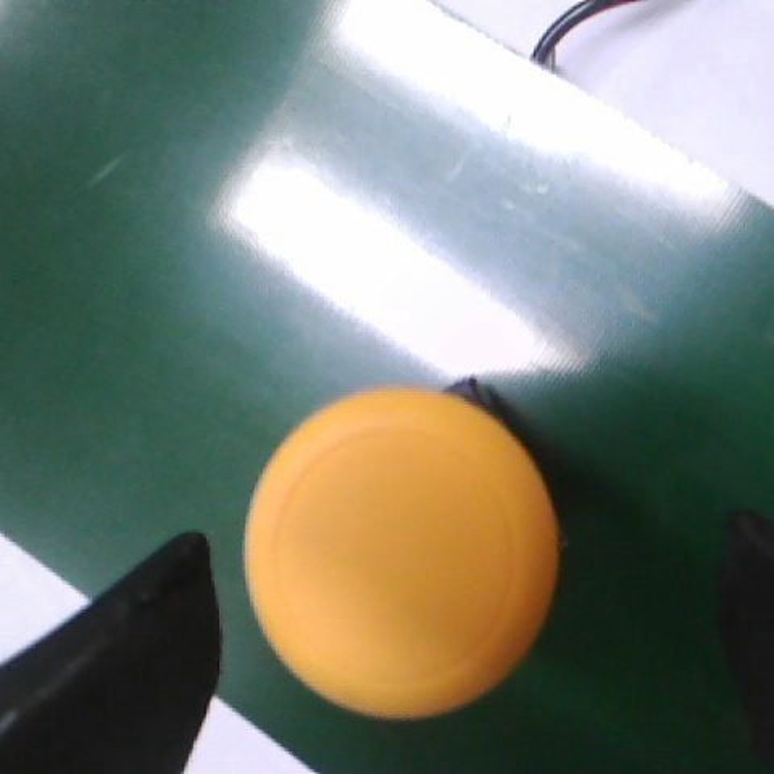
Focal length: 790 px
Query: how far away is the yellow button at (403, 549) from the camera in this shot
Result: 9.9 centimeters
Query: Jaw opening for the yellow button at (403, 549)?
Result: 4.1 centimeters
